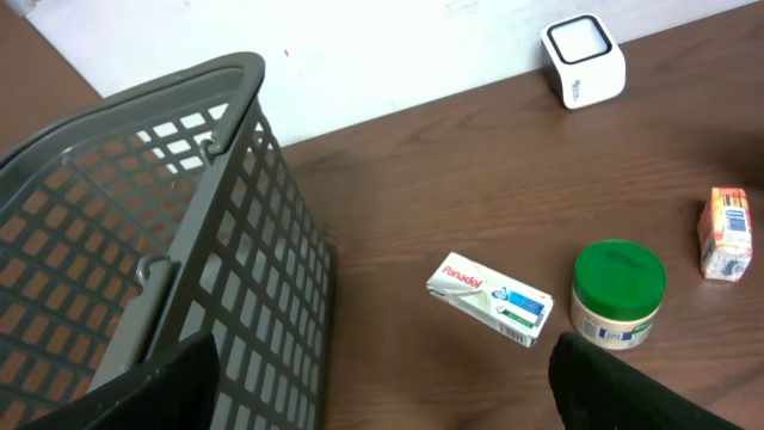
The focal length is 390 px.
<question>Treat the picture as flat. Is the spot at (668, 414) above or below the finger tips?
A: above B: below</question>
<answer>B</answer>
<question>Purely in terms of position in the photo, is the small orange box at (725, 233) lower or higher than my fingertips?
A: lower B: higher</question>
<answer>B</answer>
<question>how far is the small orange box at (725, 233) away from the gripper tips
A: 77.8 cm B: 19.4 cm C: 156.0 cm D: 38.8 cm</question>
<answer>D</answer>
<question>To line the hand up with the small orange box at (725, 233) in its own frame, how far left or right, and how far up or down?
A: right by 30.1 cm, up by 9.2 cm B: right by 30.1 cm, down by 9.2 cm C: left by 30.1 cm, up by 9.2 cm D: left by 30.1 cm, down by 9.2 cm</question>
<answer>B</answer>
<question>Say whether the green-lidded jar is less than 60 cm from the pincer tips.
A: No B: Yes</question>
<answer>B</answer>
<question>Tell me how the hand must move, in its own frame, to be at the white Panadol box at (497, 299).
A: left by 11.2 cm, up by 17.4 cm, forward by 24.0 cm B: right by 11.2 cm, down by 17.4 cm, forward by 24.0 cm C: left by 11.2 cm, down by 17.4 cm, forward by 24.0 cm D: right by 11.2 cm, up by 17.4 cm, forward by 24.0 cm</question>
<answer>B</answer>
